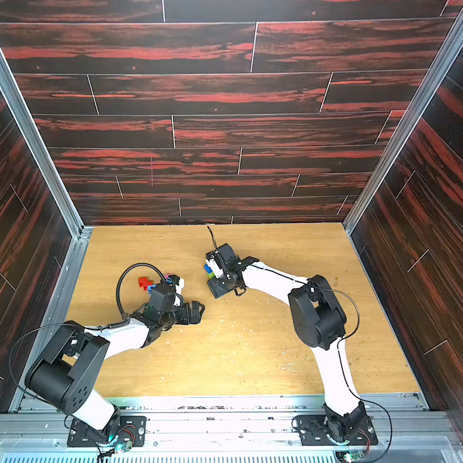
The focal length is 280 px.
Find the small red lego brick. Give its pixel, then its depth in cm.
(142, 281), 104.5 cm
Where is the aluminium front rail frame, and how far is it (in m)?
(180, 428), 0.765 m
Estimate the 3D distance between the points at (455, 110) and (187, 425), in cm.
109.7
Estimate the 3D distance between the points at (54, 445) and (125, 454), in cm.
19.2
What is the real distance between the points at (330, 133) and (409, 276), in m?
0.521
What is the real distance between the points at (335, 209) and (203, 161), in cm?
60.5
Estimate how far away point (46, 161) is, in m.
0.971
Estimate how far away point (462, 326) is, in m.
0.715
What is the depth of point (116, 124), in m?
0.890
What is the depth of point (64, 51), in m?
0.741
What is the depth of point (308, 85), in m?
0.805
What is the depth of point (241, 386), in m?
0.830
